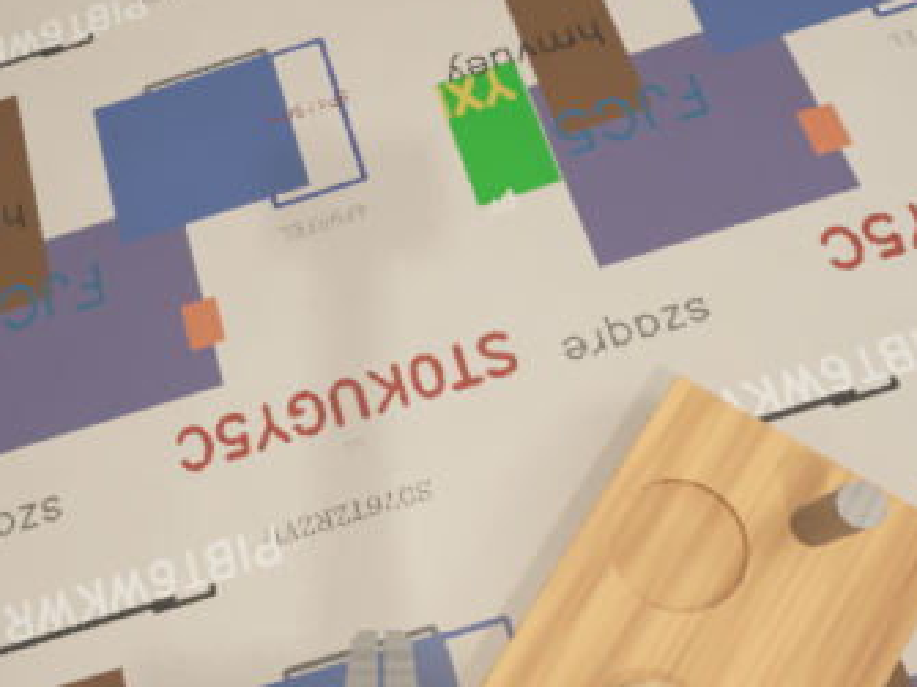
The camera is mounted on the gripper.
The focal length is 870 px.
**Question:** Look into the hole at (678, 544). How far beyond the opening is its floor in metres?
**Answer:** 0.004 metres

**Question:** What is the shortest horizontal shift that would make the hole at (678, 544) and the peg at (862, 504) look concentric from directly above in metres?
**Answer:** 0.033 metres

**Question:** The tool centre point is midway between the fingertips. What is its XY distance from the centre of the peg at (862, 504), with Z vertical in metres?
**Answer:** 0.098 metres

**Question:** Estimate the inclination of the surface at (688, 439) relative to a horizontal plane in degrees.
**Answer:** 0 deg

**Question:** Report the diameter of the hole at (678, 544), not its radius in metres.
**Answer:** 0.034 metres

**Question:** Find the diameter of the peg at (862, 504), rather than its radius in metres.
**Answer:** 0.011 metres

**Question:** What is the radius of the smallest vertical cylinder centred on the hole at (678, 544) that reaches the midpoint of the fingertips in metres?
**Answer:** 0.066 metres

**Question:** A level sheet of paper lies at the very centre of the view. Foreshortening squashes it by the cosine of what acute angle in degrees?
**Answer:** 21 deg

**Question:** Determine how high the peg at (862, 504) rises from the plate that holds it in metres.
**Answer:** 0.031 metres

